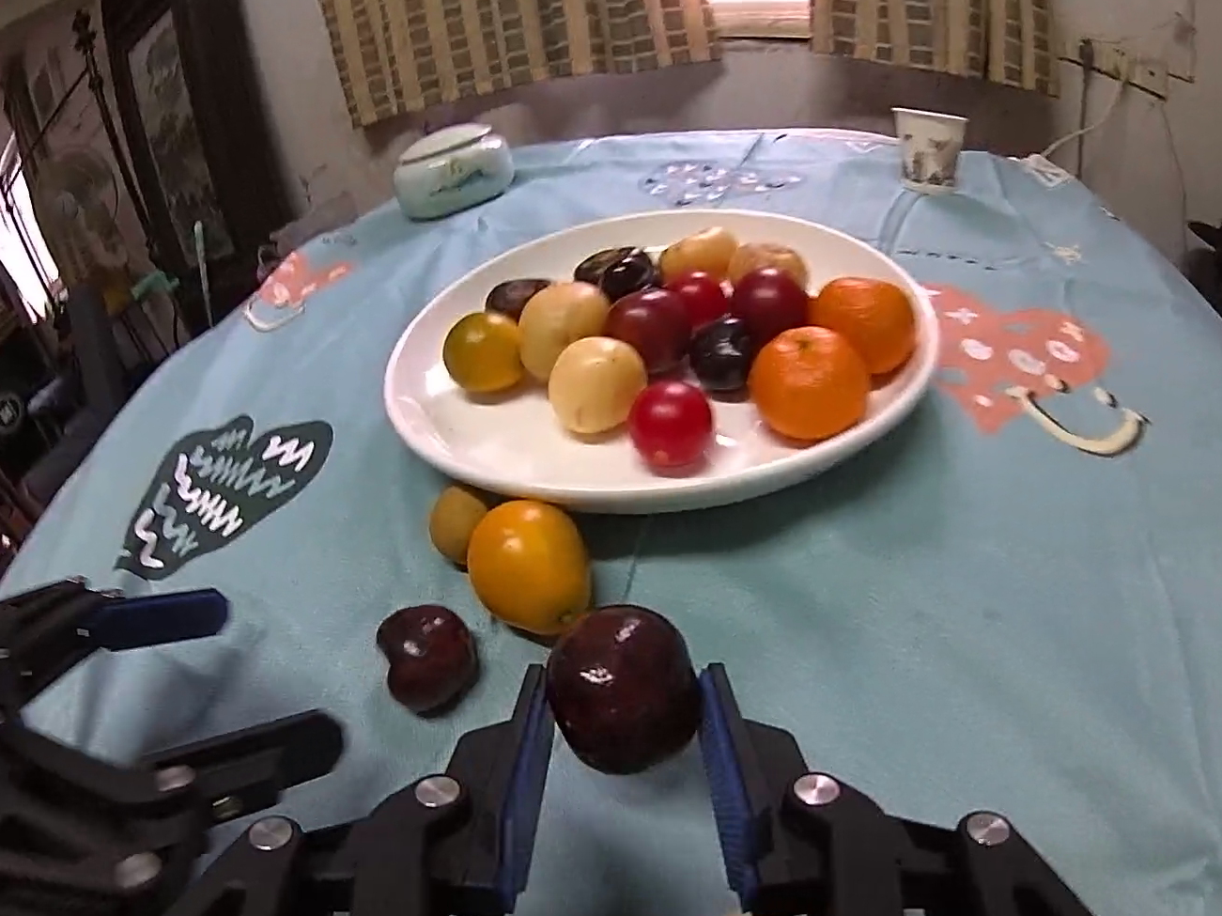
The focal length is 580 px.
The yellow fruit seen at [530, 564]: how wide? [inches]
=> 1.4 inches.
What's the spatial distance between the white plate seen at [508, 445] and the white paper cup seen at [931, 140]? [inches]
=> 18.8 inches.
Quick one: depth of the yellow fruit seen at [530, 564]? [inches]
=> 6.4 inches.
